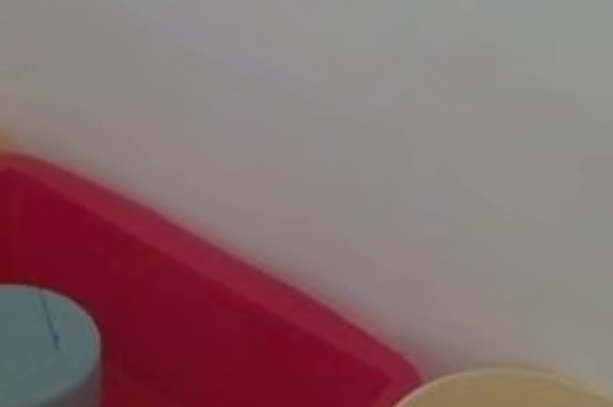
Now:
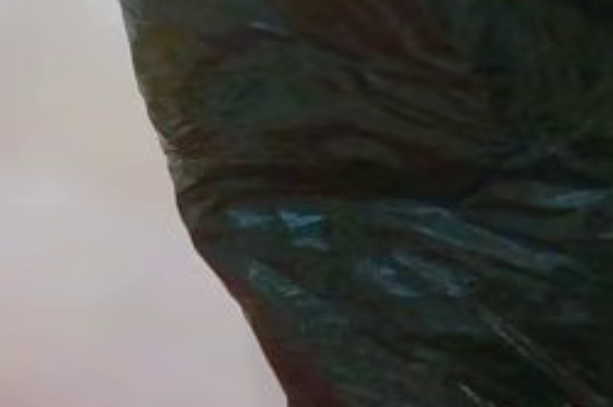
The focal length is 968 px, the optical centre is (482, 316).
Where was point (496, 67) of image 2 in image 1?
moved
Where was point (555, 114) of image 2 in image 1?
moved
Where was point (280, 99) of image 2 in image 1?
moved
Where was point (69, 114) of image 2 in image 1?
out of view
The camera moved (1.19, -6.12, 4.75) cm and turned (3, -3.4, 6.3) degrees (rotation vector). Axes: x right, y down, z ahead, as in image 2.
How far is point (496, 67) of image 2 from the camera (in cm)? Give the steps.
In image 1: it moved, so can't triangulate
Depth ≈ 7.6 cm
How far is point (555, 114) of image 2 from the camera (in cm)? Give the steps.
In image 1: it moved, so can't triangulate
Depth ≈ 7.9 cm
